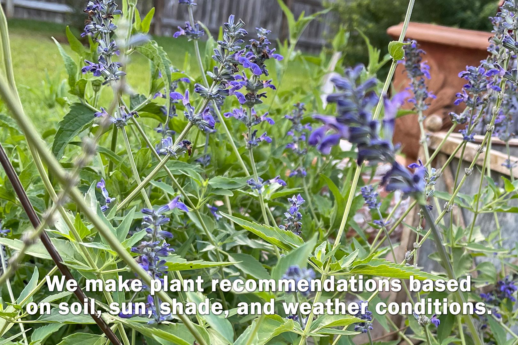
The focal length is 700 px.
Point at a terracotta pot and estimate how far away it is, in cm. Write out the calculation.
Pixel: (442, 74)
Opposite edges: (404, 154), (456, 28)
Apparent span = √((456 - 404)² + (154 - 28)²) = 136 px
True span ≈ 34.6 cm
Distance = focal length × true span / apparent span = 700 × 34.6 / 136 = 178.1 cm
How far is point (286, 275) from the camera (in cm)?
69.8
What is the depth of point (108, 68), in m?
0.912
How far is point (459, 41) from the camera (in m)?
1.731
